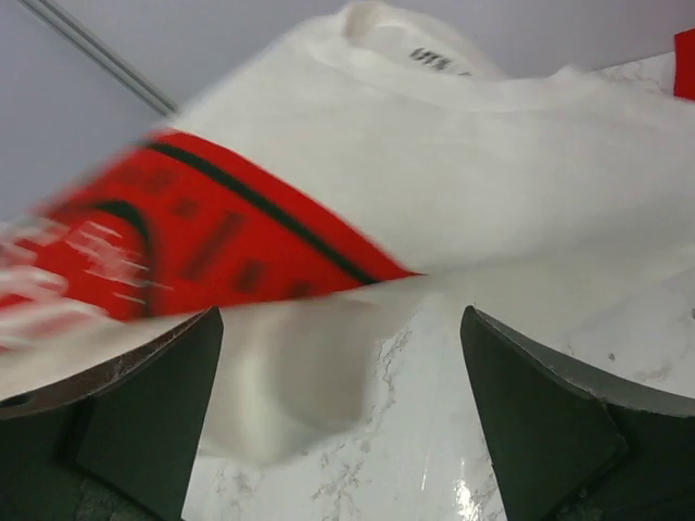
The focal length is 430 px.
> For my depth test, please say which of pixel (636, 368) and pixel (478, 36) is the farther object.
pixel (478, 36)
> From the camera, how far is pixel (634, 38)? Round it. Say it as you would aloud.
fifty-two centimetres
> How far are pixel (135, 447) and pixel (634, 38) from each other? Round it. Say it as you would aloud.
sixty-seven centimetres
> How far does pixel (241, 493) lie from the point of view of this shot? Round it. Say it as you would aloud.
fifty-eight centimetres
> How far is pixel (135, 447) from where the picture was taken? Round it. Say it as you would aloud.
nine centimetres
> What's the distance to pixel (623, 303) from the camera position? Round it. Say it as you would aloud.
forty-three centimetres
